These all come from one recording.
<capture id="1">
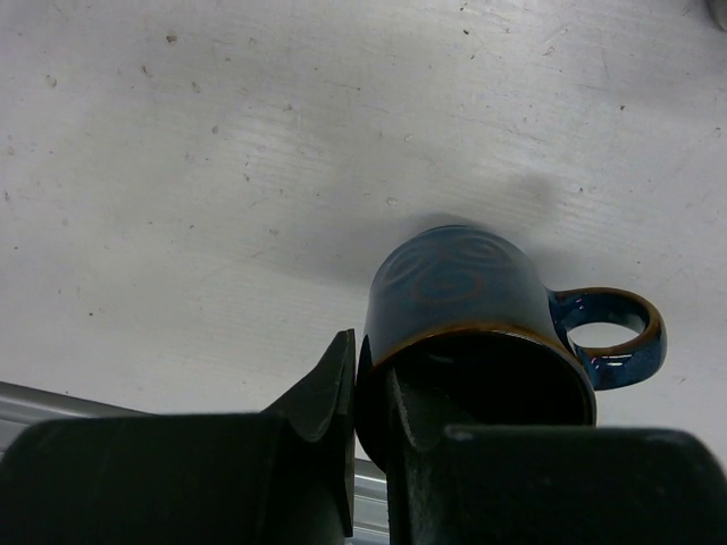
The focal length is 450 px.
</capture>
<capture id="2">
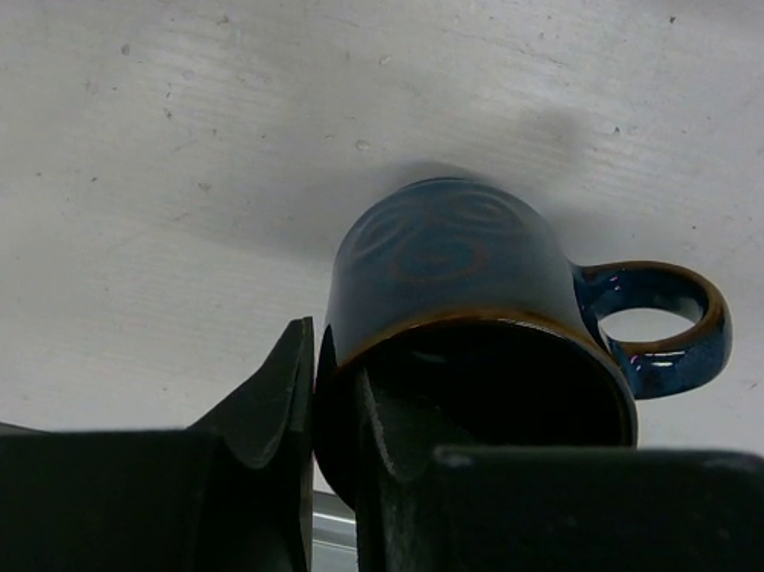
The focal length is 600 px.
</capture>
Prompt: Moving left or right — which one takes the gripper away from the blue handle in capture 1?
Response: Left.

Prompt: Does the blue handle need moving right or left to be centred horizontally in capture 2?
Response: Left.

